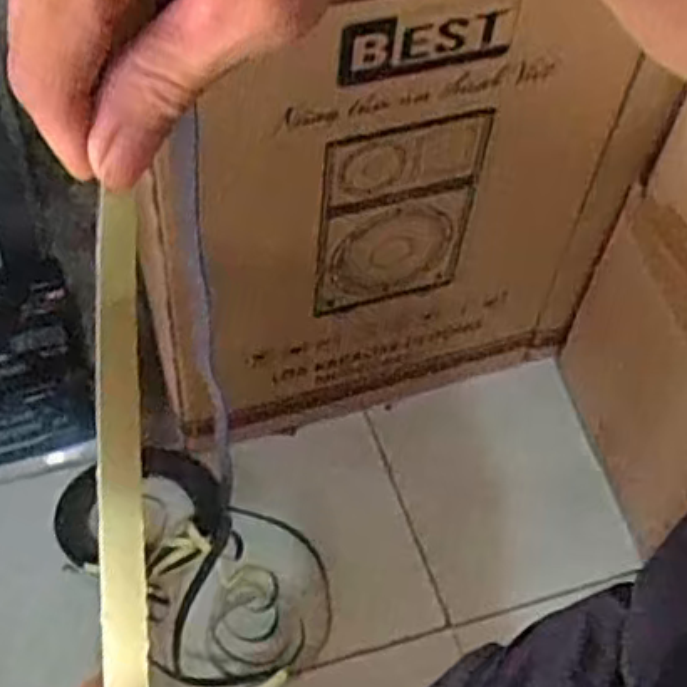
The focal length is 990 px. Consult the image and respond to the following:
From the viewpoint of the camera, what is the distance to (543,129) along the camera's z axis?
125.9 cm

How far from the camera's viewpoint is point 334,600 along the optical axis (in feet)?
4.603

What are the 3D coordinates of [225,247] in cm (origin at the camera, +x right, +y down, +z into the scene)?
(-14.4, -11.7, 120.6)

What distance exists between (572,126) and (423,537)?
61.2 cm

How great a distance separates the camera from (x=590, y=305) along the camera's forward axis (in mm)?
1310

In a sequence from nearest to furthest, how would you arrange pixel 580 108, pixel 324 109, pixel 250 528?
pixel 324 109, pixel 580 108, pixel 250 528

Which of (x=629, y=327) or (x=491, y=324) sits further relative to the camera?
(x=491, y=324)

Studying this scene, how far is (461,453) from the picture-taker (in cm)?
156.1

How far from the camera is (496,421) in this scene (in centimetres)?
163.0

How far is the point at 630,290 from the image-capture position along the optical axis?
1.240 meters

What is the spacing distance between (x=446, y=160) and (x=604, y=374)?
40.5 centimetres

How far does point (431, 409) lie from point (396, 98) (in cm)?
67.2

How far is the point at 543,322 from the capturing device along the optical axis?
1655 mm

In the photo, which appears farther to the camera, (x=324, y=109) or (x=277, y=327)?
(x=277, y=327)

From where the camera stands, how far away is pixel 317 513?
1.439 m

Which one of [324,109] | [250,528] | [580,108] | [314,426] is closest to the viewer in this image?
[324,109]

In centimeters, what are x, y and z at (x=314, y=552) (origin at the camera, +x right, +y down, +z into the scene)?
(-4.2, 29.9, 142.3)

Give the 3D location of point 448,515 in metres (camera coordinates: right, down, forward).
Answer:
(0.156, 0.256, 1.489)

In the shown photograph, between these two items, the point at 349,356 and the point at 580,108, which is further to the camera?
the point at 349,356

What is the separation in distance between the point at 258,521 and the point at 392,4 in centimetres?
77.6

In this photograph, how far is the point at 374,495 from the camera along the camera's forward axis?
146.5cm

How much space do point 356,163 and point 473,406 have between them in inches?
25.17

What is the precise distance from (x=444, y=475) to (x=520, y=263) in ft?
1.118
